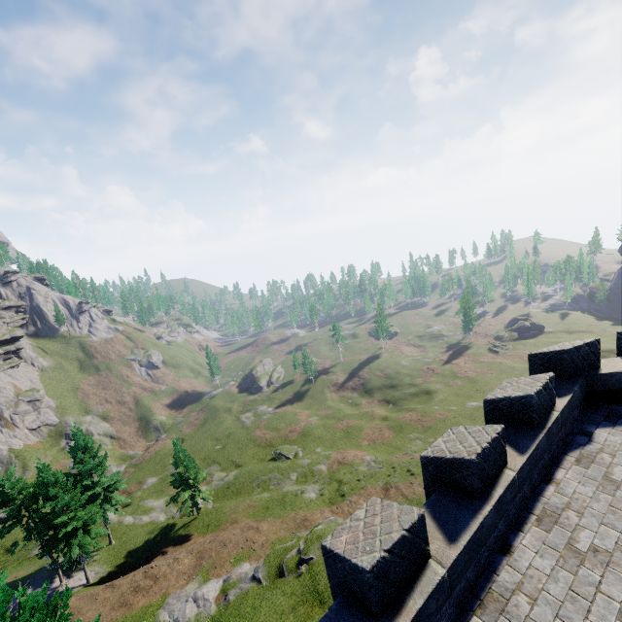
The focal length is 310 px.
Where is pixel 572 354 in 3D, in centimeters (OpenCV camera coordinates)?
(767, 127, 911)

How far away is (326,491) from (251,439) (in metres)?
26.0

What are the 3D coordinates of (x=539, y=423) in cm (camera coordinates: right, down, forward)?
(561, 275, 762)

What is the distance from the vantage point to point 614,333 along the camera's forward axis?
239 ft

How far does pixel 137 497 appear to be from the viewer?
49.2 m

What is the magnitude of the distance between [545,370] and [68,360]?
3910 inches

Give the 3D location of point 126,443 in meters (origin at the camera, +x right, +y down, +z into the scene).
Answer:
(-40.86, 29.43, 69.00)

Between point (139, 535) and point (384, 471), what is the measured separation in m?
30.6

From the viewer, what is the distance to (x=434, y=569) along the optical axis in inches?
195

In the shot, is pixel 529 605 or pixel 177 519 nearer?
pixel 529 605

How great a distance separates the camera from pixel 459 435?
691 centimetres

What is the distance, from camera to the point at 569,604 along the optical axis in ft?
16.4

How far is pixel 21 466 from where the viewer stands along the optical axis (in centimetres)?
5631

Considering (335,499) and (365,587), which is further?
(335,499)

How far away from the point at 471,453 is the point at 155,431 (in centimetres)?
8156

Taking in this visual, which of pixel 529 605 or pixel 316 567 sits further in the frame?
pixel 316 567

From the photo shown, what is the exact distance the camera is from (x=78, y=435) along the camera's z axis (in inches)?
1300

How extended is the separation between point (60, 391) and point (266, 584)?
73.4m

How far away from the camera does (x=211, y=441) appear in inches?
2477

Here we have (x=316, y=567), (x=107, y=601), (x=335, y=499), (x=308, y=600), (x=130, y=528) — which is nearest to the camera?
(x=308, y=600)

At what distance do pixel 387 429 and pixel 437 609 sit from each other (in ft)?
178

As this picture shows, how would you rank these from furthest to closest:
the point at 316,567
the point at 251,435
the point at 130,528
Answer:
1. the point at 251,435
2. the point at 130,528
3. the point at 316,567

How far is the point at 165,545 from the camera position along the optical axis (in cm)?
3419
